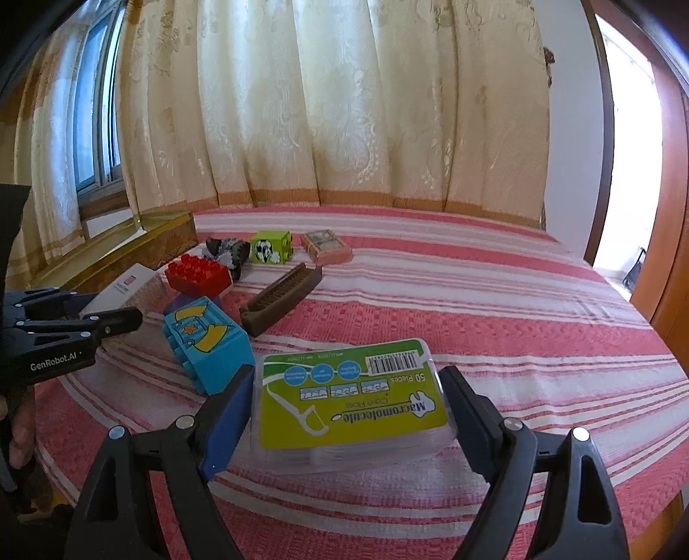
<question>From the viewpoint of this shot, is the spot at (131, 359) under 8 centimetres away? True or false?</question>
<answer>false</answer>
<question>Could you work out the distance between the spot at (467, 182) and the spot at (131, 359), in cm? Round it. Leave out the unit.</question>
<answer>59</answer>
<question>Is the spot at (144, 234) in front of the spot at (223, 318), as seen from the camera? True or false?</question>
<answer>false</answer>
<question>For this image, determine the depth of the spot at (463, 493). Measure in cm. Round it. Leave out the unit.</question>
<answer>9</answer>
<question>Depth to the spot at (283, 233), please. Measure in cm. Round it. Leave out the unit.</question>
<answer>29</answer>
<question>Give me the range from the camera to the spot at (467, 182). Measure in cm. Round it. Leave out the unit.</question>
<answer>46</answer>
